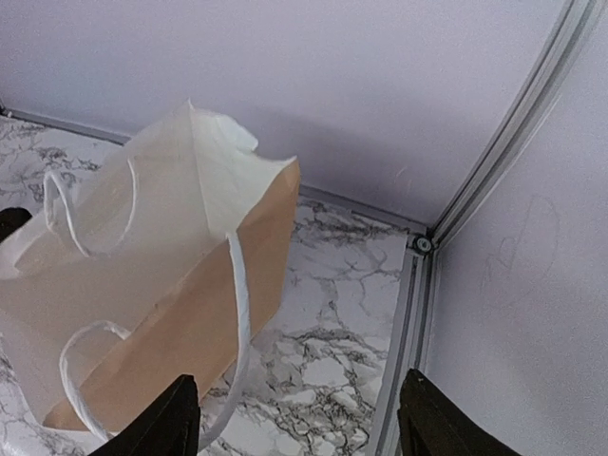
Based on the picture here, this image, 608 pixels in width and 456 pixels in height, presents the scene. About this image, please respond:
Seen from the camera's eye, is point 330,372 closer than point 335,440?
No

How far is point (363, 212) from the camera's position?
1.670 ft

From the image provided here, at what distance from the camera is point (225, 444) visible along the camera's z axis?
30.8 centimetres

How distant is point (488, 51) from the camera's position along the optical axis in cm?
30.1

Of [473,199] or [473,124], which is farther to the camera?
[473,199]

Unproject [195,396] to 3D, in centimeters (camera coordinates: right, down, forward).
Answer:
(-3.0, 5.1, 8.6)

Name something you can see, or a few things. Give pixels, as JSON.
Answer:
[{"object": "tall tan paper bag", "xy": [181, 313]}]

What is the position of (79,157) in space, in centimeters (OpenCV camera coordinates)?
(-41.8, -13.2, 52.8)

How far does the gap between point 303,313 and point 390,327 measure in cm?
11.8

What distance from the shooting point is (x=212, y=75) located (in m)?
0.452

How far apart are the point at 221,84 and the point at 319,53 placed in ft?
0.539

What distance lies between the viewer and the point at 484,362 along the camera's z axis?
29.4 centimetres

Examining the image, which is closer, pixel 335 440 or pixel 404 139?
pixel 335 440

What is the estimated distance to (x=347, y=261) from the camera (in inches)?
17.98

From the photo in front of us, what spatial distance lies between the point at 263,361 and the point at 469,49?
1.460ft

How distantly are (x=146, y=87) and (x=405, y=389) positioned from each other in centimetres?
59.1

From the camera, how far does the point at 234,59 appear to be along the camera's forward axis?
420 millimetres

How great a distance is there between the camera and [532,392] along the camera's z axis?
203 mm
